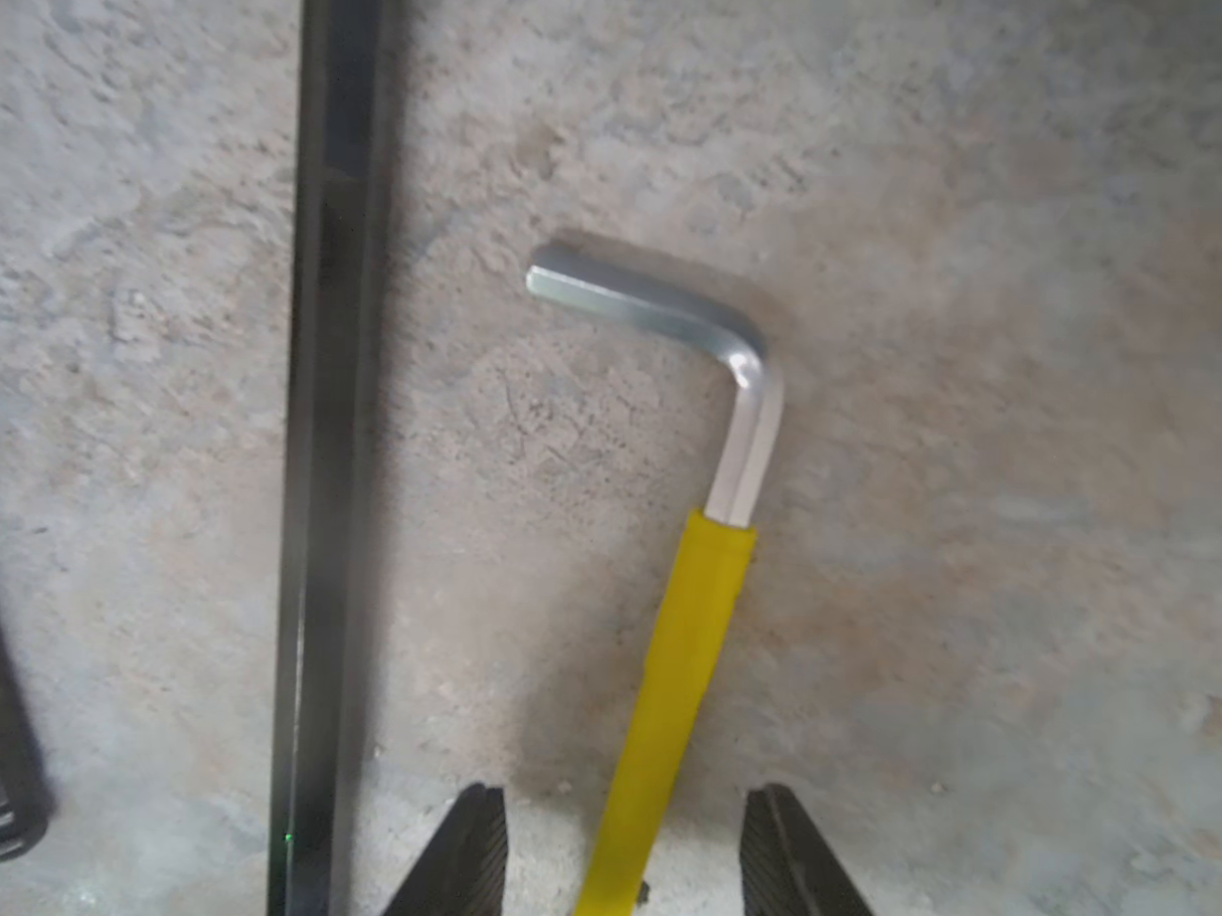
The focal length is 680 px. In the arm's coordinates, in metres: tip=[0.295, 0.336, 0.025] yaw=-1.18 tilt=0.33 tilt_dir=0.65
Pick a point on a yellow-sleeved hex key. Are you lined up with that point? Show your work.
Yellow-sleeved hex key: at (690, 647)
Where the gripper would land: (633, 794)
Offset right in the image: about 0.008 m
Offset up in the image: about 0.023 m
Image right, in the arm's axes = (cos(yaw), sin(yaw)) = (cos(-1.18), sin(-1.18)) = (0.381, -0.925)
Image up, in the arm's axes = (-sin(yaw), cos(yaw)) = (0.925, 0.381)
Move = offset right * image right + offset up * image up = 0.008 * (0.381, -0.925) + 0.023 * (0.925, 0.381) = (0.024, 0.001) m
Target = tip + move = (0.295, 0.336) + (0.024, 0.001) = (0.319, 0.337) m
Length of the move = sqrt(0.024^2 + 0.001^2) = 0.024 m
Lined up (within 0.02 m)? 0.024 >= 0.02, so no
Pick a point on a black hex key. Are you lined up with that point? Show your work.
Black hex key: at (330, 415)
Where the gripper would land: (633, 794)
Offset right in the image: about -0.041 m
Offset up in the image: about 0.050 m
Image right, in the arm's axes = (cos(yaw), sin(yaw)) = (cos(-1.18), sin(-1.18)) = (0.381, -0.925)
Image up, in the arm's axes = (-sin(yaw), cos(yaw)) = (0.925, 0.381)
Move = offset right * image right + offset up * image up = -0.041 * (0.381, -0.925) + 0.050 * (0.925, 0.381) = (0.031, 0.057) m
Target = tip + move = (0.295, 0.336) + (0.031, 0.057) = (0.326, 0.393) m
Length of the move = sqrt(0.031^2 + 0.057^2) = 0.065 m
Lined up (within 0.02 m)? 0.065 >= 0.02, so no
